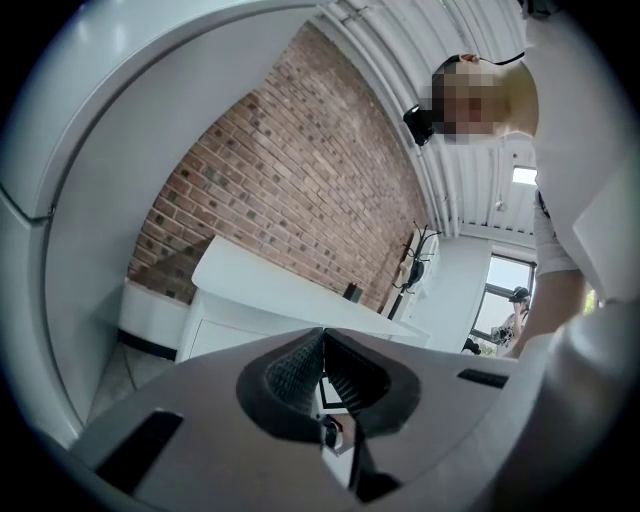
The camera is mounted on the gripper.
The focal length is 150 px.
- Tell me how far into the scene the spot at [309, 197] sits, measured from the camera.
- 874 mm
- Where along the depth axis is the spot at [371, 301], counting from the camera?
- 1586 mm
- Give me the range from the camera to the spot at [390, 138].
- 1231 mm
